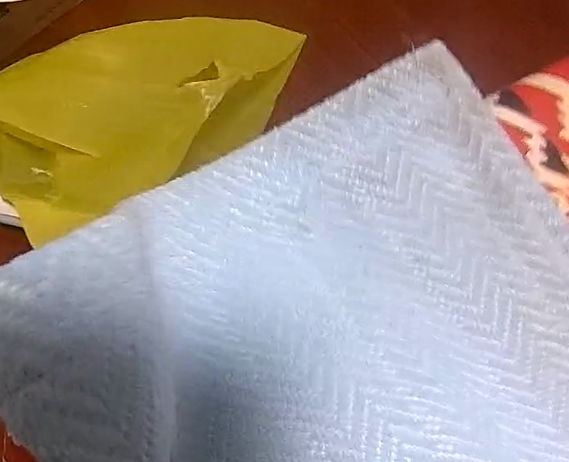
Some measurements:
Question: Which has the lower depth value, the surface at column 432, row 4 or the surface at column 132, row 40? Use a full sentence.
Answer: From the camera's viewpoint, the closer of the surface at column 432, row 4 and the surface at column 132, row 40 is the surface at column 132, row 40.

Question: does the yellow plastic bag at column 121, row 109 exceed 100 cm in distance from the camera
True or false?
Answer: False.

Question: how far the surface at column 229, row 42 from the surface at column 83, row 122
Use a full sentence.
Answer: The surface at column 229, row 42 and the surface at column 83, row 122 are 18.4 cm apart.

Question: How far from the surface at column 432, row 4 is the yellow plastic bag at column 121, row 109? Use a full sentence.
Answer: The segment joining the yellow plastic bag at column 121, row 109 and the surface at column 432, row 4 has a length of 64.2 cm.

